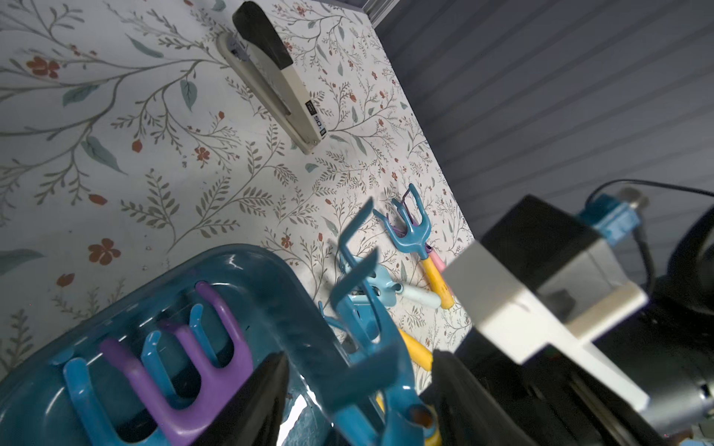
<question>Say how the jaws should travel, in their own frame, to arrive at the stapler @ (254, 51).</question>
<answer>left 0.110 metres, up 0.120 metres, forward 0.255 metres</answer>
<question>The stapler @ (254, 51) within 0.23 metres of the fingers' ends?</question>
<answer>no</answer>
